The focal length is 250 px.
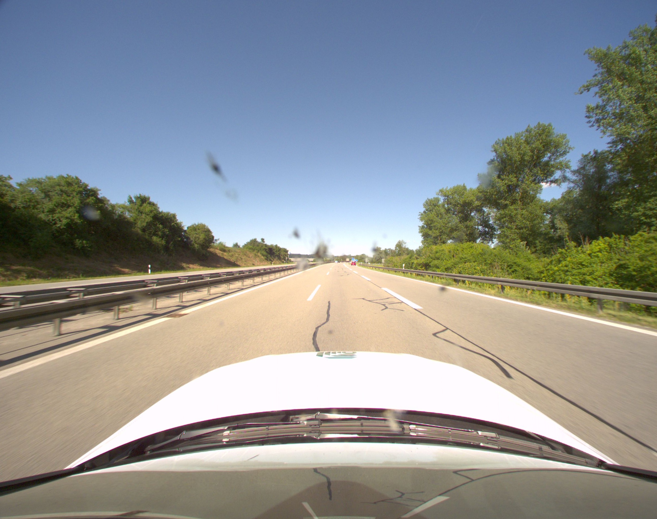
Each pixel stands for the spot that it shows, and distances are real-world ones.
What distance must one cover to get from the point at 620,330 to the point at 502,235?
226 feet

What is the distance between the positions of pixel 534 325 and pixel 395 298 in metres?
4.63

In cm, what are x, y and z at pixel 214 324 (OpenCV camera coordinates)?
(-288, 160, 598)

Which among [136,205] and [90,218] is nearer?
[90,218]

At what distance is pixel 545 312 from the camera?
713 cm

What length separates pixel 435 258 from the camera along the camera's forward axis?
42677 mm

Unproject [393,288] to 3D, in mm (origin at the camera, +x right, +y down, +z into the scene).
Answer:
(3394, 1664, 13794)

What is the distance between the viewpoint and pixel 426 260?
43.8 meters

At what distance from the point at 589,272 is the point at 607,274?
2.60 ft

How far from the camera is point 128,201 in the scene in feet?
128

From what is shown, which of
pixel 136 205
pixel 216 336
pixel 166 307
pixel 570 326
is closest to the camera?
pixel 216 336

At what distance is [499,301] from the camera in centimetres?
905

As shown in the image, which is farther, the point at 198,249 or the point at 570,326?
the point at 198,249

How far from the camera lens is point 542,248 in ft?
183

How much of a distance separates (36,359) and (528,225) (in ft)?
255

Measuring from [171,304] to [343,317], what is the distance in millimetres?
6358

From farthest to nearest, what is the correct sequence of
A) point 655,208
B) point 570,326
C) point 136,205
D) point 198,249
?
1. point 198,249
2. point 136,205
3. point 655,208
4. point 570,326

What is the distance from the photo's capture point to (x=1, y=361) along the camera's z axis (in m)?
3.87

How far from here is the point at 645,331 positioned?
5071 mm

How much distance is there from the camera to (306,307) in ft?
26.5

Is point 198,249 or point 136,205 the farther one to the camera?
point 198,249

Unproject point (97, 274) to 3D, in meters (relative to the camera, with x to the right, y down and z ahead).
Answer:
(-23.16, 1.61, 24.22)

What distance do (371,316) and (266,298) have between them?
513cm
